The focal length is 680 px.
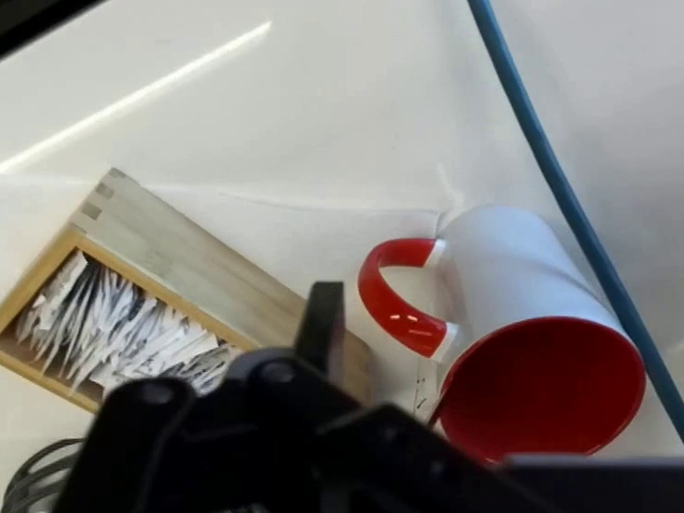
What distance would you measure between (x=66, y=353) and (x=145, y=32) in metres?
0.16

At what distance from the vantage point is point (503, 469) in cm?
9.5

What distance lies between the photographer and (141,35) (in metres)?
0.32

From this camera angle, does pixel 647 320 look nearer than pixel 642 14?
No

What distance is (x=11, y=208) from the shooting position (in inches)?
14.43

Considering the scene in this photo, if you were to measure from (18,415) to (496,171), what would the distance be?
0.33 meters

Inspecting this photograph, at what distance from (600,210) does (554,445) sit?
0.13 m

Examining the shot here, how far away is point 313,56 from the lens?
0.32 m

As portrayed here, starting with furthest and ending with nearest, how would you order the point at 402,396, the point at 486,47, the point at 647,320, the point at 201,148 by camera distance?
the point at 402,396 → the point at 647,320 → the point at 201,148 → the point at 486,47

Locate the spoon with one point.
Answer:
(437, 410)

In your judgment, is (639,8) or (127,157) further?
(127,157)

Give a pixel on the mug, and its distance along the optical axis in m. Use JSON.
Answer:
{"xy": [521, 273], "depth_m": 0.292}

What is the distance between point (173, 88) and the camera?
0.33 m

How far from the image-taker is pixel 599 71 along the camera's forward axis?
0.32 metres

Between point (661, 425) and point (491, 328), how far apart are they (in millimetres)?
260

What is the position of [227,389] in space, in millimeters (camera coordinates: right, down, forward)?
(-20, 23, 121)

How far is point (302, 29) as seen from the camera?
31.6 cm

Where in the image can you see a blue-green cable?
(539, 136)

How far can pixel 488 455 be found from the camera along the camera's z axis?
0.30 metres

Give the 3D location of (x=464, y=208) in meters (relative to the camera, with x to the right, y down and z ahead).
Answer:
(0.067, -0.026, 0.363)
